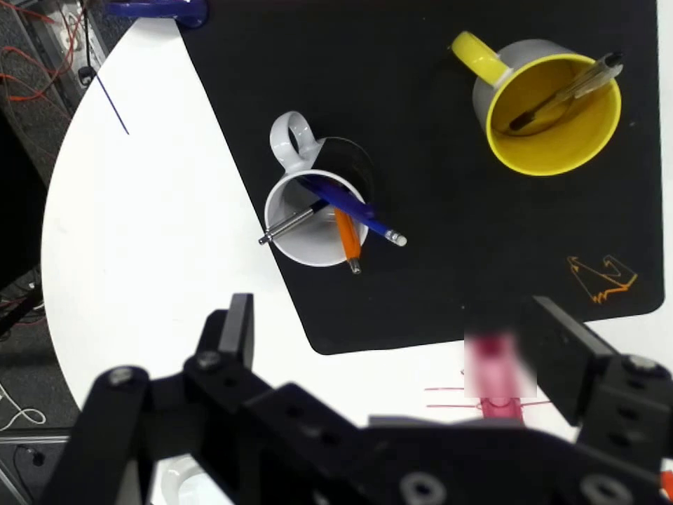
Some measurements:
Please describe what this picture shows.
Seen past a black gripper, a white table with a black mat holds two mugs containing pens and other writing implements.
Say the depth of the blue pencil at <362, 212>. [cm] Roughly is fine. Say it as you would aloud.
Thirty-seven centimetres
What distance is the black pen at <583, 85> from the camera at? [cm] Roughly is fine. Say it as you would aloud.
Thirty-three centimetres
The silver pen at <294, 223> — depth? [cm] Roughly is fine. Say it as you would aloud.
Forty-one centimetres
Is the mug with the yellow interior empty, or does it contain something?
It contains something
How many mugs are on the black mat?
Two mugs
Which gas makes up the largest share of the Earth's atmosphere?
Nitrogen
